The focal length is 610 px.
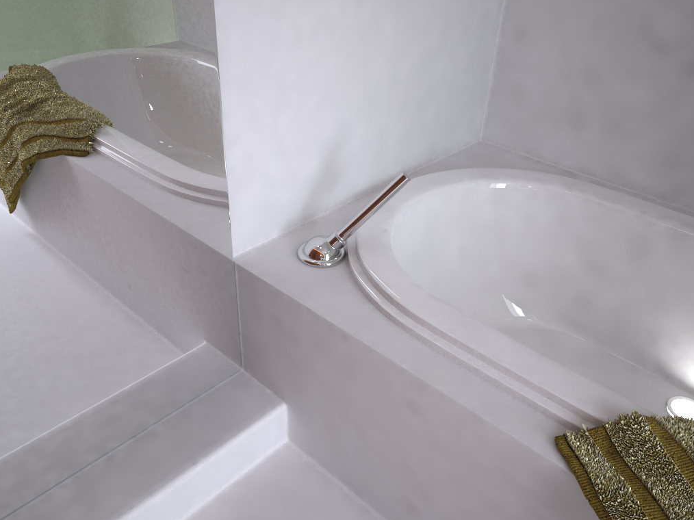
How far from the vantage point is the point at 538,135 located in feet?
6.16

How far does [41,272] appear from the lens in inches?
40.0

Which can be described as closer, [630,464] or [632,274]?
[630,464]

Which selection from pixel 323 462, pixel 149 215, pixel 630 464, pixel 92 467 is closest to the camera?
pixel 630 464

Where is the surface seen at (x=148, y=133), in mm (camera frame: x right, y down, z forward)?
(-348, -222, 1061)

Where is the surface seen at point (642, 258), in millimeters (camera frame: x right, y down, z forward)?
(774, -3, 1593)

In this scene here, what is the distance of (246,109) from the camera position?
1.23 m

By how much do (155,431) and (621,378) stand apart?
1.20 metres

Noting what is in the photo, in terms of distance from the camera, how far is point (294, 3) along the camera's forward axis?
3.98ft

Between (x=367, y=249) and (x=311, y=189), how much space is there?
0.77ft

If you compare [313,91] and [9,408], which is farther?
[313,91]

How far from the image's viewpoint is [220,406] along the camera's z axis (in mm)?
1428

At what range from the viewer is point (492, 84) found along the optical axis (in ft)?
6.29

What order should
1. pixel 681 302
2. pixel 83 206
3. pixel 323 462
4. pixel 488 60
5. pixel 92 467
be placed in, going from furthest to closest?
pixel 488 60 → pixel 681 302 → pixel 323 462 → pixel 92 467 → pixel 83 206

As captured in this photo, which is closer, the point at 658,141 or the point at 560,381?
the point at 560,381

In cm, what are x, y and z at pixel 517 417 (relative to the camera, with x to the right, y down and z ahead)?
(28, 26, 100)

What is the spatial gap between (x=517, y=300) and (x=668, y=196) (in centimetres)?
50

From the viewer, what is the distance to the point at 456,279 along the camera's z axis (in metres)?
1.75

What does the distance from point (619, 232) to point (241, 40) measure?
1087 millimetres

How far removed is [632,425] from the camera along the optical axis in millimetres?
926

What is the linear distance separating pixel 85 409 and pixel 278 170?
0.64 meters

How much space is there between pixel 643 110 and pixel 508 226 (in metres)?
0.47

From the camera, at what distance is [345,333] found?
1.17m
